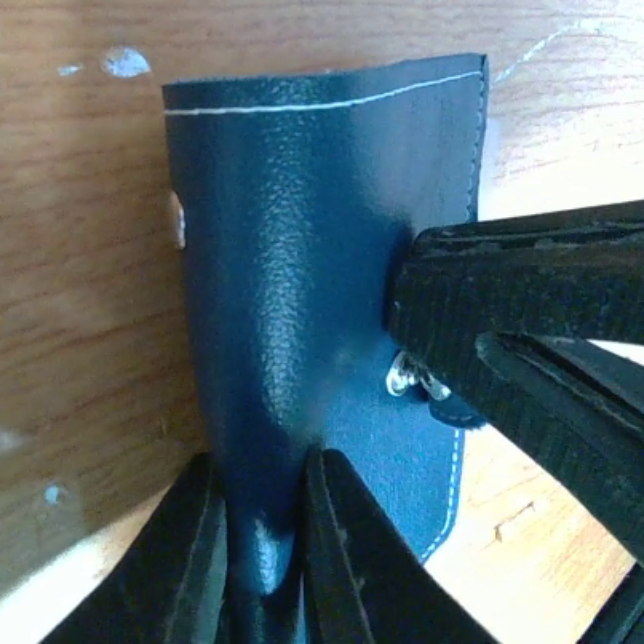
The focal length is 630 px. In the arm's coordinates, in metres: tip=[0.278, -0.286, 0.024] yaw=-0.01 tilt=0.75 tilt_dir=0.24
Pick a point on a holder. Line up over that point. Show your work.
Holder: pixel (309, 230)
Where the gripper would land: (207, 452)
Error right in the image ≈ -0.005 m (as if seen from straight overhead; perspective puts the point's pixel right of the landing spot)
Error up in the image ≈ 0.044 m
Image right, in the arm's axes = (cos(yaw), sin(yaw)) = (cos(-0.01), sin(-0.01)) = (1.000, -0.010)
Image up, in the arm's axes = (-sin(yaw), cos(yaw)) = (0.010, 1.000)
Move = error right · image right + error up · image up = -0.005 · (1.000, -0.010) + 0.044 · (0.010, 1.000) = (-0.005, 0.044) m
New position = tip + move = (0.278, -0.286) + (-0.005, 0.044) = (0.273, -0.242) m
Length of the move = √((-0.005)² + 0.044²) = 0.044 m
Already lined up (within 0.02 m)? 0.044 ≥ 0.02, so no
